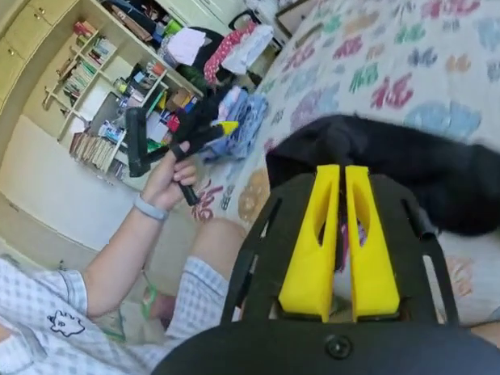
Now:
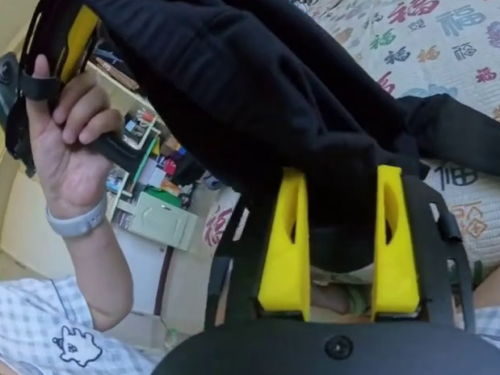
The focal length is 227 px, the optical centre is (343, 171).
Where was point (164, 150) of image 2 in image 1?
[169, 106]
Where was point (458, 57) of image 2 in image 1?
[490, 76]
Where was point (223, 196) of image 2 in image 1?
[214, 172]
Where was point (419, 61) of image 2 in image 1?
[446, 70]
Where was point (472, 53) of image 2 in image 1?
out of view
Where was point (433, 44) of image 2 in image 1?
[465, 53]
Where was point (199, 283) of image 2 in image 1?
[186, 243]
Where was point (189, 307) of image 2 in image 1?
[173, 265]
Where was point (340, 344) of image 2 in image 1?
on the gripper
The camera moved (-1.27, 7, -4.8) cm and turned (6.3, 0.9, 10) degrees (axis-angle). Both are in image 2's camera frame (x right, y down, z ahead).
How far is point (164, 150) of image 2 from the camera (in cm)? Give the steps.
Match in image 1: (169, 106)
Lens distortion: too large to triangulate
Estimated depth ≈ 192.3 cm
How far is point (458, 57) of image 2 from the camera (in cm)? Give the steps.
Match in image 1: (490, 76)
Lens distortion: too large to triangulate
Estimated depth ≈ 44.1 cm
